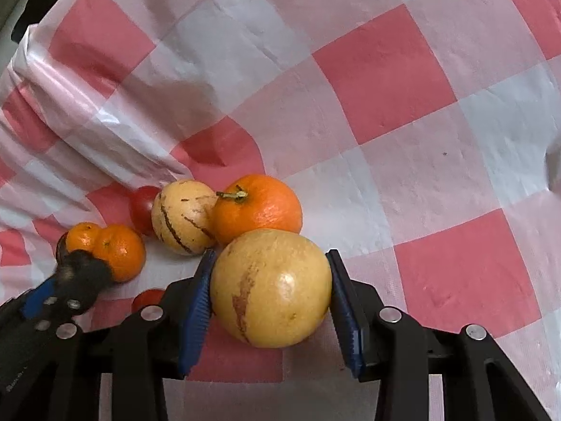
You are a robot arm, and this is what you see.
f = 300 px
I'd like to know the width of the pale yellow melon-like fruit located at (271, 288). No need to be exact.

I'd put it at 0.04 meters.

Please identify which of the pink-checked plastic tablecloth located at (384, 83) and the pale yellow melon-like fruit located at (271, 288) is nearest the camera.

Closer: the pale yellow melon-like fruit

